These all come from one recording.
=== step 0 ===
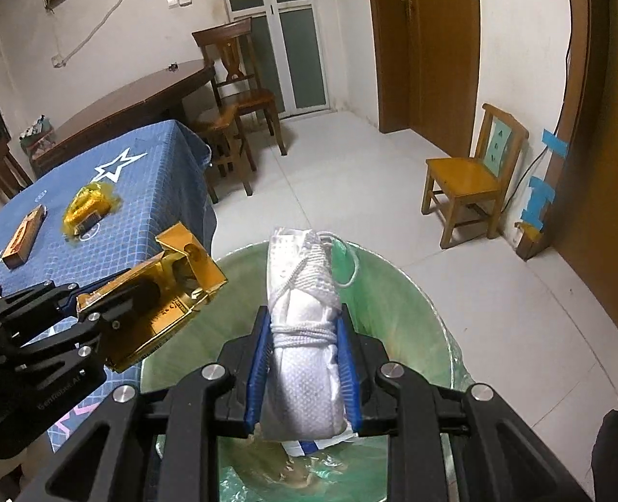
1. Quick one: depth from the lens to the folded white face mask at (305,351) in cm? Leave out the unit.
10.4
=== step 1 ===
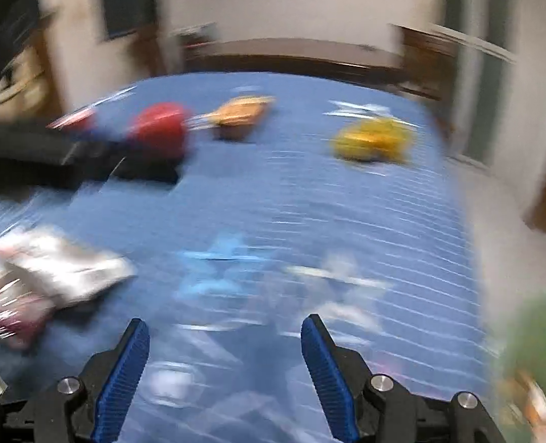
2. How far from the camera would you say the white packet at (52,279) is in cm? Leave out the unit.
16.6
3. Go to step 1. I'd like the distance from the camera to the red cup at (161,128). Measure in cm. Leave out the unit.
30.6
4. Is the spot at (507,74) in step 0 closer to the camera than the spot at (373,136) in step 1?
nope
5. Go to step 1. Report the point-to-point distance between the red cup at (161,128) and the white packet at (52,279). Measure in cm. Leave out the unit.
19.9
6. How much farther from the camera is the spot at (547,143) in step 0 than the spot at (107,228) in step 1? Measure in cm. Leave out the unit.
46.9
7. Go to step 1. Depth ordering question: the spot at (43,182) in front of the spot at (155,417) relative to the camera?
yep
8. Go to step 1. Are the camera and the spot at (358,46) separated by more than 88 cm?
yep
